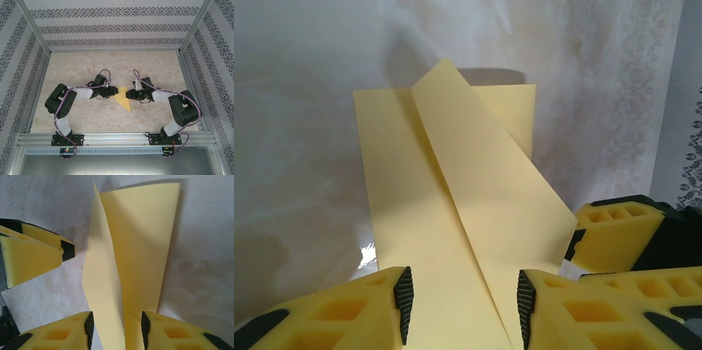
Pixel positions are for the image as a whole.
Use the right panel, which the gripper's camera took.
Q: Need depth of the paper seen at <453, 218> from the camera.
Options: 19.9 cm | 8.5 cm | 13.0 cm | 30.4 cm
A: 13.0 cm
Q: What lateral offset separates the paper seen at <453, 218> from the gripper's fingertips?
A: Left by 0.5 cm
